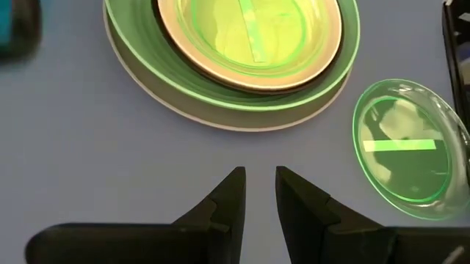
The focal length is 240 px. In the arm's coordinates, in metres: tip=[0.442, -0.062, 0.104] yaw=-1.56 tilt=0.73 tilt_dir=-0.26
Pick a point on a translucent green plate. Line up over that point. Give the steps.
Translucent green plate: at (412, 138)
Going straight down, the gripper lands at: (222, 197)
Offset right in the image ≈ 0.214 m
Offset up in the image ≈ 0.066 m
Image right, in the arm's axes = (cos(yaw), sin(yaw)) = (cos(-1.56), sin(-1.56)) = (0.011, -1.000)
Image up, in the arm's axes = (-sin(yaw), cos(yaw)) = (1.000, 0.011)
Move = offset right × image right + offset up × image up = 0.214 × (0.011, -1.000) + 0.066 × (1.000, 0.011) = (0.068, -0.213) m
Target = tip + move = (0.442, -0.062) + (0.068, -0.213) = (0.510, -0.275) m
Distance to move = √(0.068² + (-0.213)²) = 0.224 m
Lined up before the move (within 0.02 m)? 0.224 ≥ 0.02, so no
